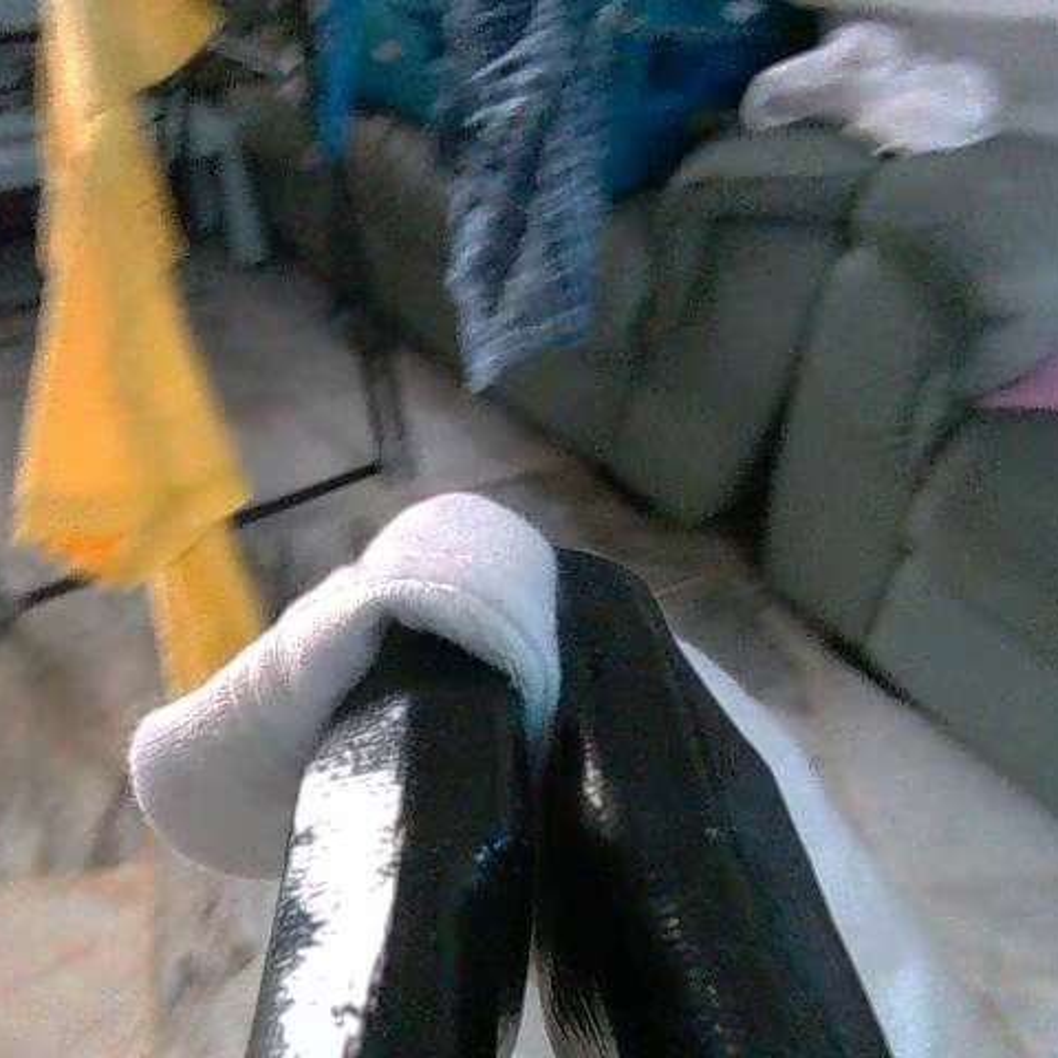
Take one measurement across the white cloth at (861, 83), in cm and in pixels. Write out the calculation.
True size ≈ 22.7 cm
Edge pixels: (767, 68), (1000, 107)
Apparent size = √((1000 - 767)² + (107 - 68)²) = 236 px
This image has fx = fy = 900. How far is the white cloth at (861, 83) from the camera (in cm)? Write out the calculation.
Depth = focal length · true size / apparent size = 900 · 22.7 / 236 = 86.6 cm
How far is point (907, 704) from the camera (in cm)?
105.7
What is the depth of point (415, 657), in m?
0.066
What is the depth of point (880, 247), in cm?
86.8
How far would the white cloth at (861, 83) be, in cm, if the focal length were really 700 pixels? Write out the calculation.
Depth = focal length · true size / apparent size = 700 · 22.7 / 236 = 67.3 cm
